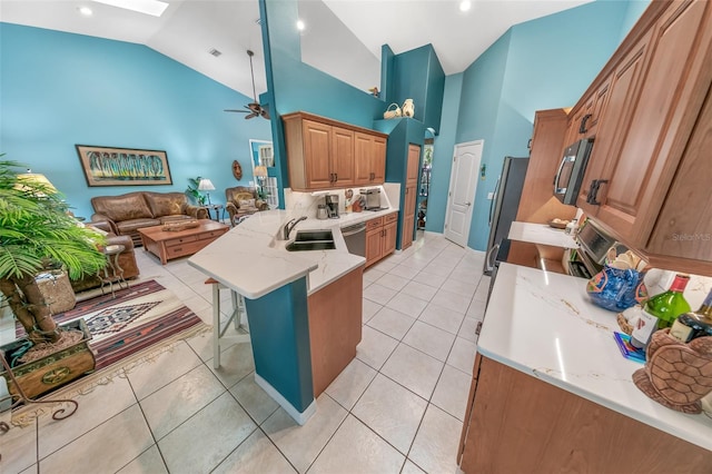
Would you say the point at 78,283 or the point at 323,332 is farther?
the point at 78,283

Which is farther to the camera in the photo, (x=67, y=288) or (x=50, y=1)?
(x=50, y=1)

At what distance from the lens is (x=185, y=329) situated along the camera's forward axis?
7.20 ft

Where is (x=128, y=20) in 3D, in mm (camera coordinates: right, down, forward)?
(-3922, -3730, 3891)

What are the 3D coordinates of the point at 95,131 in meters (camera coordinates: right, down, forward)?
(-5.06, -2.04, 4.38)

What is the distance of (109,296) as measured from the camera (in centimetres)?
276

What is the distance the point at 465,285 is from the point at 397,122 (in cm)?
266

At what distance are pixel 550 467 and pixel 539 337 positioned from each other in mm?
461

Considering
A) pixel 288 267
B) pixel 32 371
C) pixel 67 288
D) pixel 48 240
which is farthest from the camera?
pixel 67 288

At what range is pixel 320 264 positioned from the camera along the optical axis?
5.03 feet

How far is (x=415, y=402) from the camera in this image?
155cm

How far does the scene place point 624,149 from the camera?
804 millimetres

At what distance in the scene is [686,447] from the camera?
24.5 inches

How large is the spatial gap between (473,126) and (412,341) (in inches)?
154

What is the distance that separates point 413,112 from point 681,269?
376 centimetres

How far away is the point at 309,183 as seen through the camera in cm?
263

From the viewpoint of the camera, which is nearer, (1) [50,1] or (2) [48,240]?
(2) [48,240]

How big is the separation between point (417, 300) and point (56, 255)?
2884 mm

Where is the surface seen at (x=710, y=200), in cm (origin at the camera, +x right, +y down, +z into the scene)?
(84, -9, 53)

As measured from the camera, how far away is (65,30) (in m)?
3.91

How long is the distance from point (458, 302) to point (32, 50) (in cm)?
771

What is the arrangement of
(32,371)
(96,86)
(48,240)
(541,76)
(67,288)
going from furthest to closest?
(96,86) > (541,76) > (67,288) > (32,371) > (48,240)

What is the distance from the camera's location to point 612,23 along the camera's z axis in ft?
8.80
